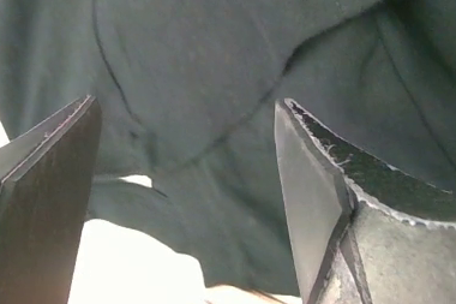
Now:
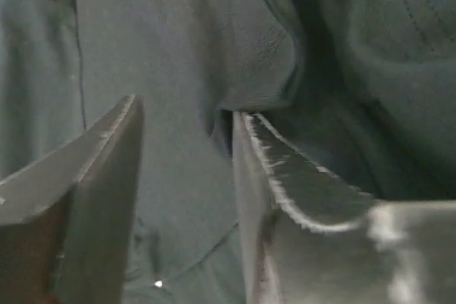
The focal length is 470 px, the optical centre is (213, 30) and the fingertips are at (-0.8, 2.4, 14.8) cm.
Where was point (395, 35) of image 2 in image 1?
out of view
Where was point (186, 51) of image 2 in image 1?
out of view
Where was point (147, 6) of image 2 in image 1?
out of view
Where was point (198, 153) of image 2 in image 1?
[215, 50]
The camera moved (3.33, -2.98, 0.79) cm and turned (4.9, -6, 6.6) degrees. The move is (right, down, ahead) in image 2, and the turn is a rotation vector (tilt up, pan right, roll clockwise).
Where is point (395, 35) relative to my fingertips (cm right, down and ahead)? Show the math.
In image 1: out of view, so can't triangulate
Depth by eye ~ 13.1 cm
Right of the camera = (x - centre x) * depth / focal length = (395 - 213) * 13.1 / 470 = 5.1 cm
Down from the camera = (y - centre y) * depth / focal length = (35 - 30) * 13.1 / 470 = 0.1 cm
Offset = (right, down, depth) - fingertips = (5.1, 0.1, 13.1) - (-0.8, 2.4, 14.8) = (5.9, -2.3, -1.7) cm
Between the fingers? no
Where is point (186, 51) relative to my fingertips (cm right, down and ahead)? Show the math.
In image 1: out of view, so can't triangulate
Depth by eye ~ 18.9 cm
Right of the camera = (x - centre x) * depth / focal length = (186 - 213) * 18.9 / 470 = -1.1 cm
Down from the camera = (y - centre y) * depth / focal length = (51 - 30) * 18.9 / 470 = 0.8 cm
Offset = (right, down, depth) - fingertips = (-1.1, 0.8, 18.9) - (-0.8, 2.4, 14.8) = (-0.3, -1.6, 4.1) cm
Between the fingers? no
